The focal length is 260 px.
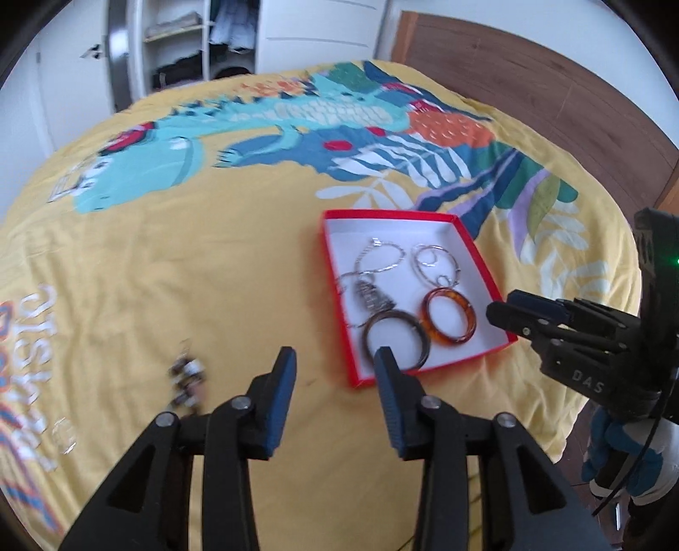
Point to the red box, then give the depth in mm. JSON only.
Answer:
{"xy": [484, 271], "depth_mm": 306}

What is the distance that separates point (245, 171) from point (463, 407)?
0.457m

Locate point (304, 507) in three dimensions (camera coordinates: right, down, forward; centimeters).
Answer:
(-2.7, 18.7, 15.9)

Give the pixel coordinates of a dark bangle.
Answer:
[397, 336]

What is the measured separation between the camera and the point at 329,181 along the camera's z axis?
1.292 feet

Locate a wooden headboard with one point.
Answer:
(530, 85)

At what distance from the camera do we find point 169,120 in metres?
0.512

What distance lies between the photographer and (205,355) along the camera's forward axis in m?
0.226

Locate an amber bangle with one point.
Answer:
[448,316]

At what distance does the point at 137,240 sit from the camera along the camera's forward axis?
28.6 centimetres

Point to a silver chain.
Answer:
(377, 263)

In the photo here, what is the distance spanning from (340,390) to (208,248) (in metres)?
0.232

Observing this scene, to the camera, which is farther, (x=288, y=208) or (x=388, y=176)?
(x=388, y=176)

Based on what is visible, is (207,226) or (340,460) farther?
(207,226)

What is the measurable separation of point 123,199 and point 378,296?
45.6 cm

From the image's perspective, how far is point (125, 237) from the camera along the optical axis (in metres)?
0.286

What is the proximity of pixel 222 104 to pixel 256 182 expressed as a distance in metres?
0.498

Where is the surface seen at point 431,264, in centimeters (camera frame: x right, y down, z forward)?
(12.8, -2.9, 33.4)

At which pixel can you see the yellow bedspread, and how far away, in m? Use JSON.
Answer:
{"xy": [211, 263], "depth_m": 0.289}

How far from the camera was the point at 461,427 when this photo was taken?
63 millimetres

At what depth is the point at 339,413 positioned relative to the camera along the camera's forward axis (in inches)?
8.48

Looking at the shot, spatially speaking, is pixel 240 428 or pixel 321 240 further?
pixel 321 240

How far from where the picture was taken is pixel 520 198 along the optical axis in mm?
421
